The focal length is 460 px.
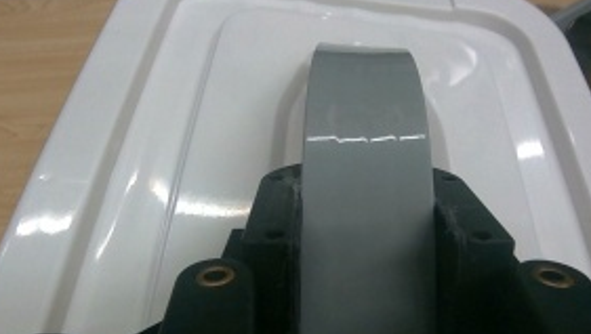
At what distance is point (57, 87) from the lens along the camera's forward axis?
0.35 metres

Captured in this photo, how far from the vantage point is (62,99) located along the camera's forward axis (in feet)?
1.10

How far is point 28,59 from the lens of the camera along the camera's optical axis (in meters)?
0.37

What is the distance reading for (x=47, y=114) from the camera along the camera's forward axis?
1.066 feet

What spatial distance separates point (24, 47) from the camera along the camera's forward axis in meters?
0.38

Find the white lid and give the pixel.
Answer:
(133, 148)

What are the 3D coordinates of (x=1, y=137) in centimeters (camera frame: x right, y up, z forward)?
(-19.3, 1.9, 30.7)

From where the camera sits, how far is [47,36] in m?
0.39

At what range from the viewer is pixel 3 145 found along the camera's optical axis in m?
0.30

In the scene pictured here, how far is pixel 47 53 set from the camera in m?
0.37
